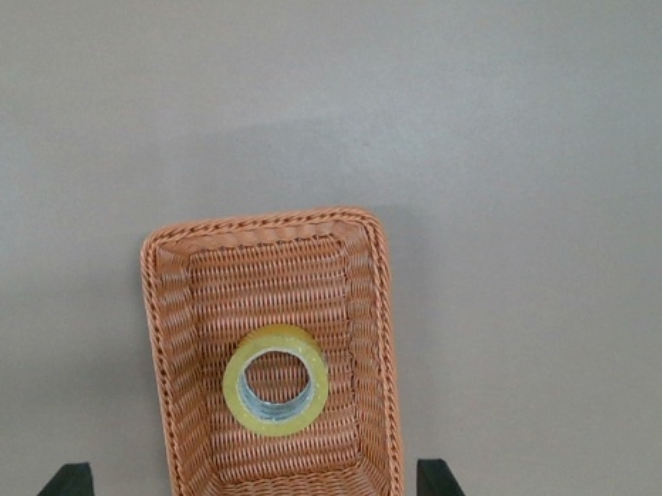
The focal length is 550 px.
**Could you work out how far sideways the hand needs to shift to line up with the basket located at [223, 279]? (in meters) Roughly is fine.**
0.06 meters left

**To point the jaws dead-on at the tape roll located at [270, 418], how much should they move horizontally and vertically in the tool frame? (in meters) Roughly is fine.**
0.01 meters left, 0.14 meters down

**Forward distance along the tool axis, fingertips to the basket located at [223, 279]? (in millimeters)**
445 millimeters

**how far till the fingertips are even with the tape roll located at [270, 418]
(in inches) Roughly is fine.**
16 inches

